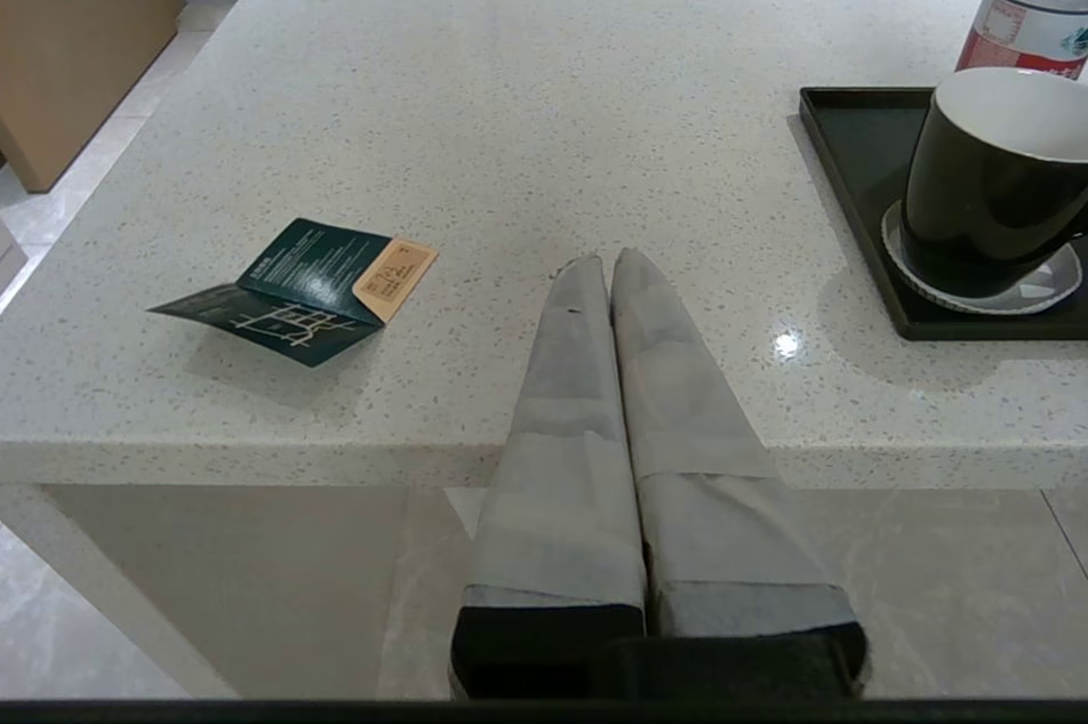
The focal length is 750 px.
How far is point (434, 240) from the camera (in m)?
0.457
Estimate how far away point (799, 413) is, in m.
0.360
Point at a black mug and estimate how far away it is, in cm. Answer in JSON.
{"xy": [1002, 194], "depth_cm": 34.7}
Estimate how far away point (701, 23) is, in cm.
67.2
